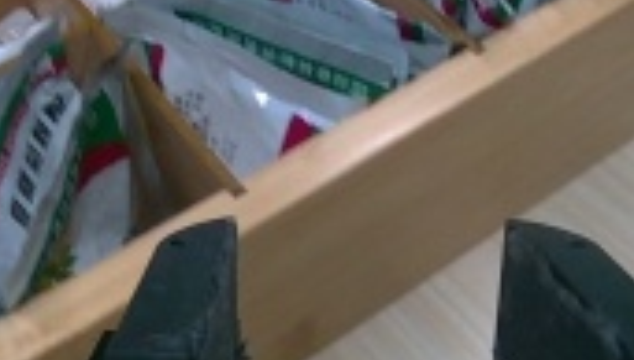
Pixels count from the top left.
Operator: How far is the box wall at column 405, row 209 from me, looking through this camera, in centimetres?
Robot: 20.7
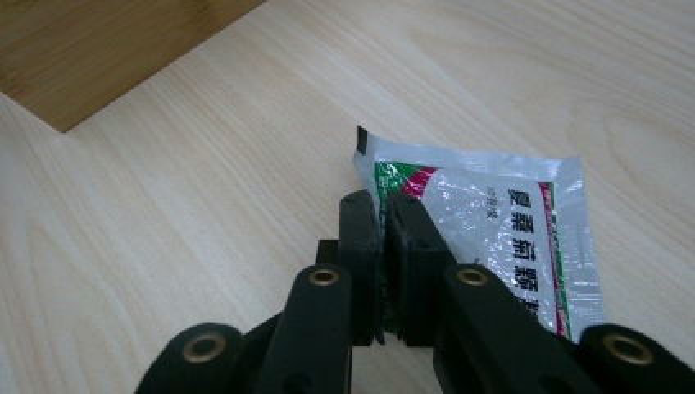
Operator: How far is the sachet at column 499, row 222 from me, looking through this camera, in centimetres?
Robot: 11.8
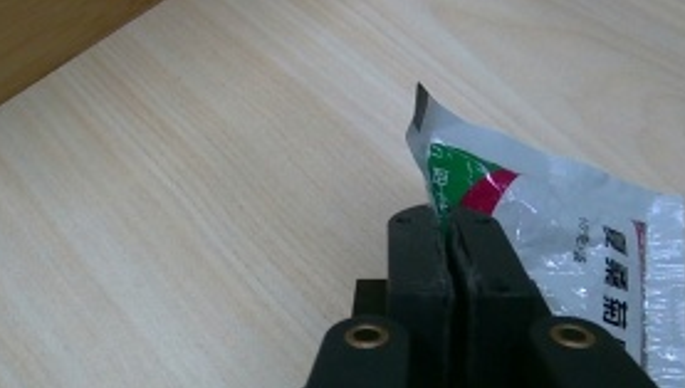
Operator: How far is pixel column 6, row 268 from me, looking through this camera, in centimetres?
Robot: 15.5
